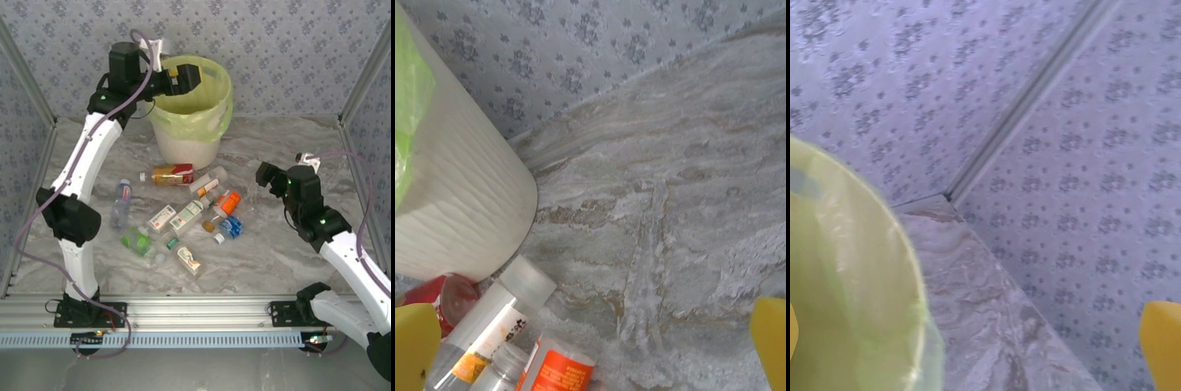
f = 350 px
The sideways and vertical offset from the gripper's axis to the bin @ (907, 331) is 3.9 centimetres to the left and 11.2 centimetres down.
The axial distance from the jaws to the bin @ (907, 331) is 9.7 centimetres.
